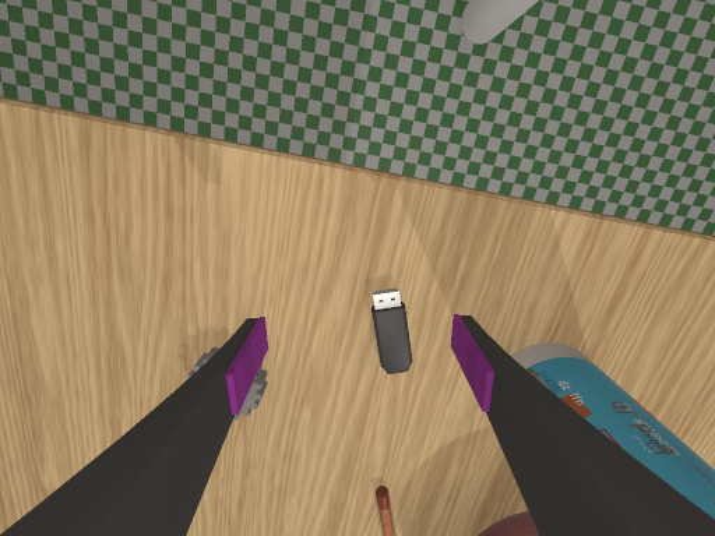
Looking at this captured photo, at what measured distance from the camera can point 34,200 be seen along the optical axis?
0.548 ft

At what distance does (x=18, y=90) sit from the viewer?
2.544ft

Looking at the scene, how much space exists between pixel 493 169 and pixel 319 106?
45.1cm

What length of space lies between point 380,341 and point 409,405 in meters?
0.06

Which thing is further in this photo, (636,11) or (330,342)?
(636,11)

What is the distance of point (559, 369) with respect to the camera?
173 millimetres

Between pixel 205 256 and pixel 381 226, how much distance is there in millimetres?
93

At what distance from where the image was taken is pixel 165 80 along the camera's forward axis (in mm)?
771

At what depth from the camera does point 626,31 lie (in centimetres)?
74.7

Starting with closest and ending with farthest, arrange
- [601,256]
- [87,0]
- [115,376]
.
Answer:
1. [601,256]
2. [115,376]
3. [87,0]

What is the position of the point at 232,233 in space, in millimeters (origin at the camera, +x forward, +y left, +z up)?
(173, 64, 18)

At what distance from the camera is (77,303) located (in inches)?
7.28

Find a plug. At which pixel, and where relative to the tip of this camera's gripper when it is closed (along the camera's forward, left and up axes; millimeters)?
(391,331), offset (52, -18, -10)

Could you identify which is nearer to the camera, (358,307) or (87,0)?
(358,307)

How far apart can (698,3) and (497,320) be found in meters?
1.04

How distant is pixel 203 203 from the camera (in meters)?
0.17

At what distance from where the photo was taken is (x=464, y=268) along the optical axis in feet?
0.59

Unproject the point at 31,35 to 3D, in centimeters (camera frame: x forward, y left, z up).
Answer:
(74.1, 71.6, 51.0)
